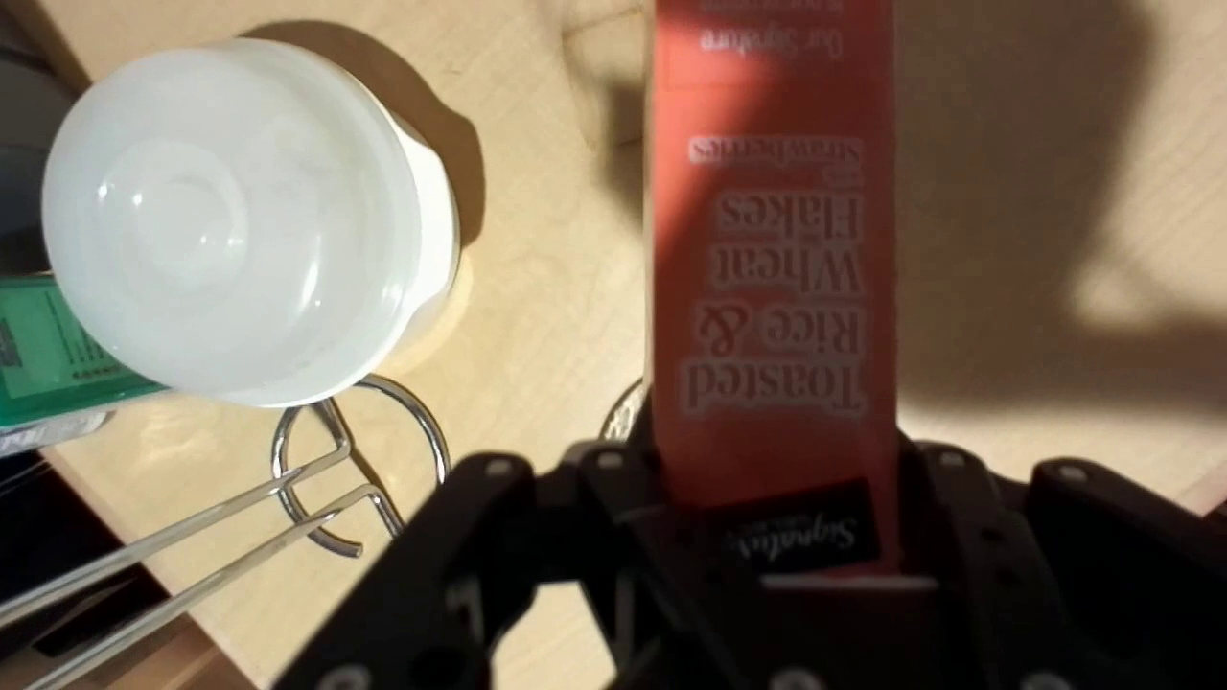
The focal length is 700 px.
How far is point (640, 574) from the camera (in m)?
0.096
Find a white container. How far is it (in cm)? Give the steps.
Location: (253, 241)
Edges: (118, 359), (368, 92)
Size in pixels = sqrt((368 - 118)^2 + (359 - 92)^2) = 366 px
Physical size: about 19.2 cm
Distance from the camera = focal length * physical size / size in pixels = 700 * 19.2 / 366 = 36.7 cm
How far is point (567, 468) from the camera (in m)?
0.129
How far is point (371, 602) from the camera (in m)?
0.090
